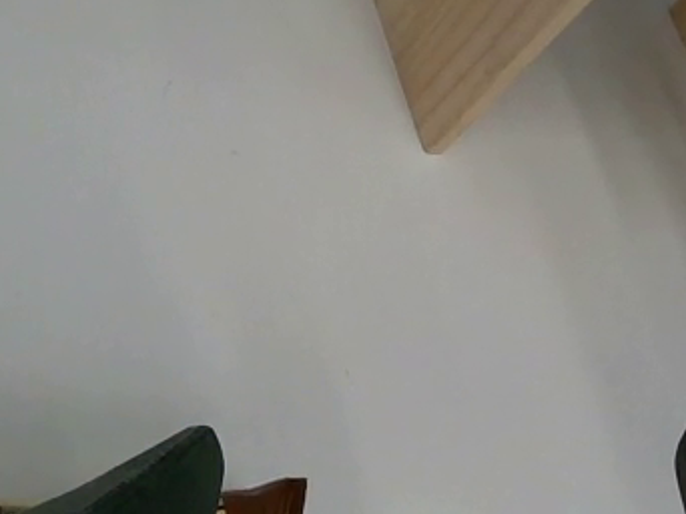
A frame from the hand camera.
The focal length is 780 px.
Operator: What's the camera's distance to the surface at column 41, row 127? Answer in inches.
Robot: Estimated at 16.3 in.
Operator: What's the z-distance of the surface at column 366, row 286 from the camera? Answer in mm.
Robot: Estimated at 457 mm.
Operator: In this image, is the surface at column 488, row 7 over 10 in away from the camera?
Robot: yes
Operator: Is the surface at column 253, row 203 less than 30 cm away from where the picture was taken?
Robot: no
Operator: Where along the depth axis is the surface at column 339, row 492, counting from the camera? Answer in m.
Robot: Roughly 0.389 m from the viewpoint.
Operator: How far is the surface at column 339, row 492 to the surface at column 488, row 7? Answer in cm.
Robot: It's about 29.3 cm.
